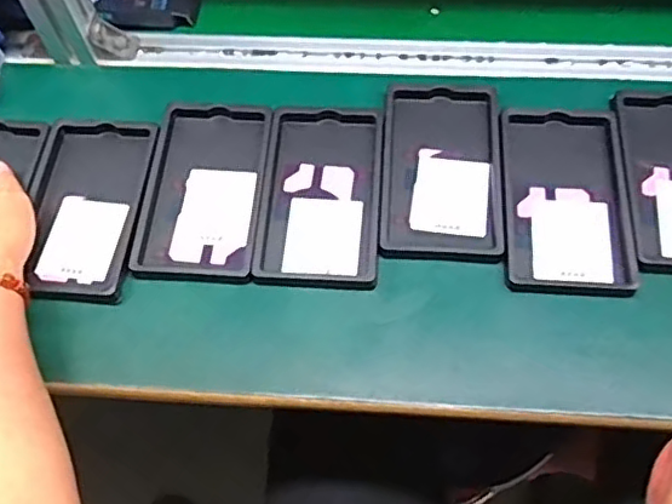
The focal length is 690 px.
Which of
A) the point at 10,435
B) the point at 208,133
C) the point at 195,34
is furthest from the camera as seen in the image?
the point at 195,34

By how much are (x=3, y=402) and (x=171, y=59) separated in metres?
0.353

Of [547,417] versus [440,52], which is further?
[440,52]

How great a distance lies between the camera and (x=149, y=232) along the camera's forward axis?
540 millimetres

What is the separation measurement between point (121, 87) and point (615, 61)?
1.463 feet

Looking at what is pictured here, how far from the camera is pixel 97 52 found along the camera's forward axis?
61.7 centimetres

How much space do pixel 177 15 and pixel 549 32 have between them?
1.127ft

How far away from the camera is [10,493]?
370mm

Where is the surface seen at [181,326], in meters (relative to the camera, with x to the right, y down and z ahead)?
(-0.116, 0.056, 0.517)

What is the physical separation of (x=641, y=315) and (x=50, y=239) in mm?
448

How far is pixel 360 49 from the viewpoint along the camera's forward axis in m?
0.626

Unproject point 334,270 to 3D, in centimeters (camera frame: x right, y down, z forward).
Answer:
(-0.1, 1.4, 51.8)

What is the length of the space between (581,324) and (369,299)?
0.152 metres

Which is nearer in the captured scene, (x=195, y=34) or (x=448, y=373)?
(x=448, y=373)

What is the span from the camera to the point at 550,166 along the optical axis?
0.551 metres

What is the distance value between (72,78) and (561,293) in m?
0.472

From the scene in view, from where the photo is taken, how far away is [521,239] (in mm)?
525

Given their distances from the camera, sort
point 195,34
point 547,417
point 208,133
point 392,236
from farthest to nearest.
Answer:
point 195,34 → point 208,133 → point 392,236 → point 547,417

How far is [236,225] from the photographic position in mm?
539

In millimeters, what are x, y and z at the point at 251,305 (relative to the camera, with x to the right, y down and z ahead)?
(-64, 41, 523)

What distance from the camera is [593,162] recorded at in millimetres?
550

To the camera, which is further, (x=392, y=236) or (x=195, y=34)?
(x=195, y=34)

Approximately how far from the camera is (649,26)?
0.627 meters
